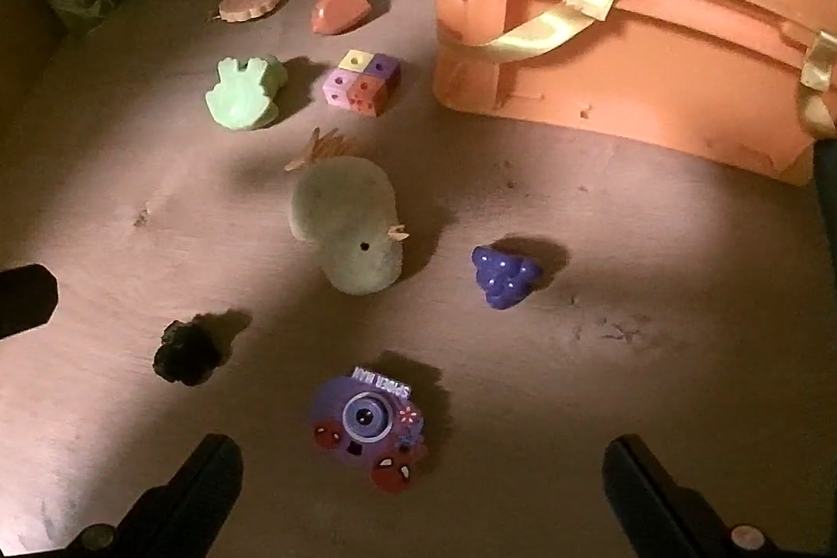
**For the container @ (736,45) and the pale green plush @ (241,101), which is farther from the camera? Tell me briefly.**
the pale green plush

**open gripper how much for the dark purple flower-shaped toy? [inches] Answer in a sentence.**
I'd put it at 1.2 in.

**Estimate how far from the lens the figurine @ (344,213) is. [inches] Tell me briefly.**
9.4 in or so.

